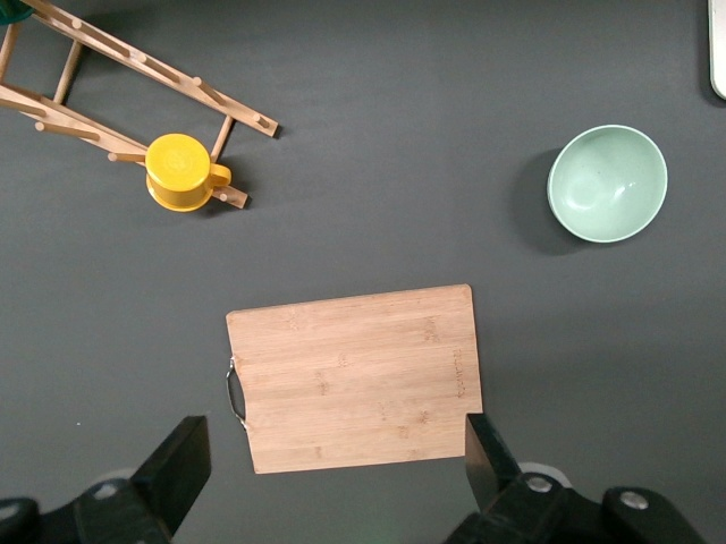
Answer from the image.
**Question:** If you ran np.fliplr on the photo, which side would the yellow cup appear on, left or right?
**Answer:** Right

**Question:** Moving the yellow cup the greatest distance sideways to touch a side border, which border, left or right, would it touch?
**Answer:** Right

